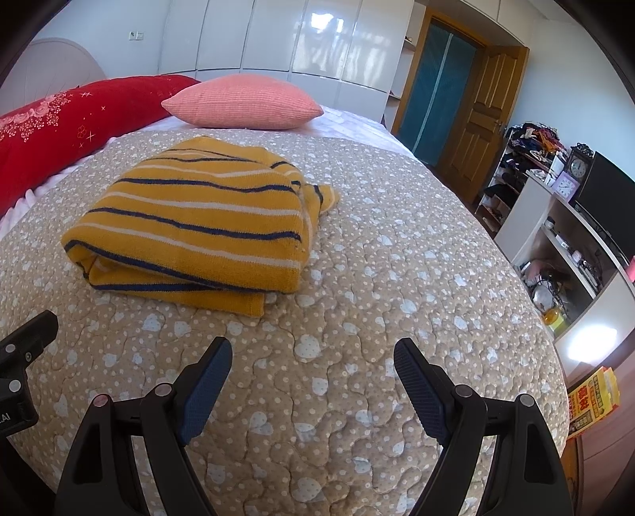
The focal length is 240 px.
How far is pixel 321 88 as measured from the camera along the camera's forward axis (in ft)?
5.197

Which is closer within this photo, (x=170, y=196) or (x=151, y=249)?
(x=151, y=249)

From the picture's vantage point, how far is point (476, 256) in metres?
0.287

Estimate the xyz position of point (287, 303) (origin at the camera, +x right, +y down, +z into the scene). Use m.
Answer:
(-0.019, 0.022, 0.181)

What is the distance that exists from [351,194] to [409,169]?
0.261 m

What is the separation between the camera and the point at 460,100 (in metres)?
2.099

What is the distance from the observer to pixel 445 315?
0.200 m

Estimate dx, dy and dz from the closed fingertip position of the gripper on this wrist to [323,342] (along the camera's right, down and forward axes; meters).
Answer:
(0.006, 0.011, 0.034)

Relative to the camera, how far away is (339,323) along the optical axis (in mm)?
177

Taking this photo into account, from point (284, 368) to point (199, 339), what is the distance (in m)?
0.059

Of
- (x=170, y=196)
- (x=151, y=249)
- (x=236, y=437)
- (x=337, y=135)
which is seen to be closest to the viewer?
(x=236, y=437)

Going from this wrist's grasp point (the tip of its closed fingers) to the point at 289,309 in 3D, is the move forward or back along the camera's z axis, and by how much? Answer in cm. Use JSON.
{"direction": "forward", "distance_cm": 5.0}

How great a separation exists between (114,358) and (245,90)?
1.985 ft

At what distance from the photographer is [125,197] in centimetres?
15.1

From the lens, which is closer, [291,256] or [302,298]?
[291,256]

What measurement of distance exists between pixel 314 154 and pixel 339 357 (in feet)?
1.312

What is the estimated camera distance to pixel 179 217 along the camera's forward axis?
0.508 ft

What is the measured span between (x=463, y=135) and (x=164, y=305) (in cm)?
322.2

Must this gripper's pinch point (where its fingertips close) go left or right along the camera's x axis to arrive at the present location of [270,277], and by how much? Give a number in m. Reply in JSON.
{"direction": "left", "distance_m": 0.026}

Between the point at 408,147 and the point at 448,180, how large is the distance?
26.66 inches

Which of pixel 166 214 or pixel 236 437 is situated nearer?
pixel 236 437

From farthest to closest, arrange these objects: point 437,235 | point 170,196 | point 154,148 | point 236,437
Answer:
point 154,148 > point 437,235 > point 170,196 > point 236,437

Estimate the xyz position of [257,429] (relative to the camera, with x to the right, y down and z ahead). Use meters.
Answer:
(-0.031, 0.087, 0.114)

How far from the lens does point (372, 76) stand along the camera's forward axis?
4.928 feet

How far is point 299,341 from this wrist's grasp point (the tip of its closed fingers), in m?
0.035

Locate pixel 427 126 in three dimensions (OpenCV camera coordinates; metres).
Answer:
(1.460, -1.877, 2.462)

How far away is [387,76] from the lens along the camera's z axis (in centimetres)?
149.7
